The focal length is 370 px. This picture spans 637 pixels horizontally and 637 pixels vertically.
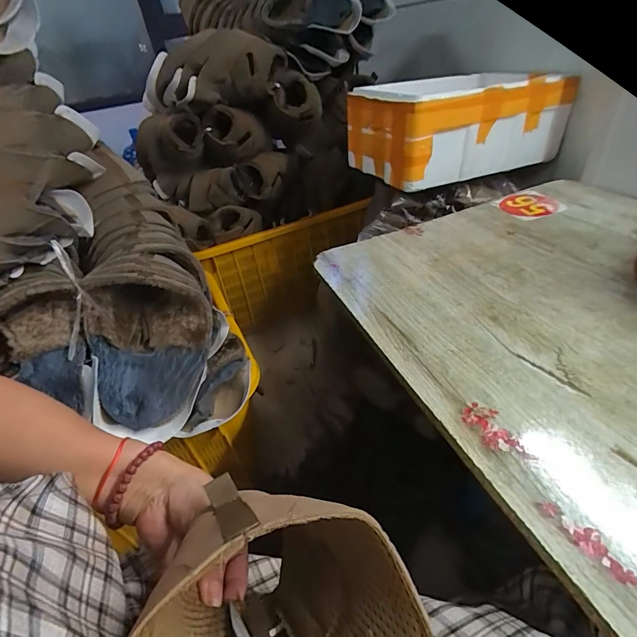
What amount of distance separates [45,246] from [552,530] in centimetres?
65.5

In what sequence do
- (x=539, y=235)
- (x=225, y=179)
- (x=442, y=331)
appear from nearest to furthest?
(x=442, y=331) → (x=539, y=235) → (x=225, y=179)

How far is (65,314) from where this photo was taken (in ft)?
1.660

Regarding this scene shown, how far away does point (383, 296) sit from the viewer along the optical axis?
21.18 inches

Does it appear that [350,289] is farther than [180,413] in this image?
Yes

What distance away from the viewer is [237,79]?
0.900 m

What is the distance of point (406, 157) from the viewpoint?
2.285ft

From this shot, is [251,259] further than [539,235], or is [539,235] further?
[251,259]

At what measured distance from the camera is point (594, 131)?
2.878ft

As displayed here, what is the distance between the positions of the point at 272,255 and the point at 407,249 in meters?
0.670

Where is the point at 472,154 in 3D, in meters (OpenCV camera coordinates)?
(0.319, -0.339, 0.762)

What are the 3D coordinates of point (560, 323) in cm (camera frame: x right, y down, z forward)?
(30.1, 0.7, 45.7)

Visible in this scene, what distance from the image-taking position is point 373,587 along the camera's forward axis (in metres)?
0.235

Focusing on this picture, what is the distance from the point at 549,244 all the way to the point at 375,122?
42.0 cm

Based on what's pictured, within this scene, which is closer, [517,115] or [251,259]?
[517,115]

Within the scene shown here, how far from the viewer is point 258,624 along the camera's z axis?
0.831ft

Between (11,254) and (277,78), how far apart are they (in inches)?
29.86

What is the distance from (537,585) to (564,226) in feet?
1.854

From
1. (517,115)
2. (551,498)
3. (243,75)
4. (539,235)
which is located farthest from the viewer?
(243,75)

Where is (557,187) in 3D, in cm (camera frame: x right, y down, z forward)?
(51.6, -28.3, 79.6)

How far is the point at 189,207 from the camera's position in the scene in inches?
42.85

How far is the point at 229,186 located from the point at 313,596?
3.410ft

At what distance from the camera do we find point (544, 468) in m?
0.316
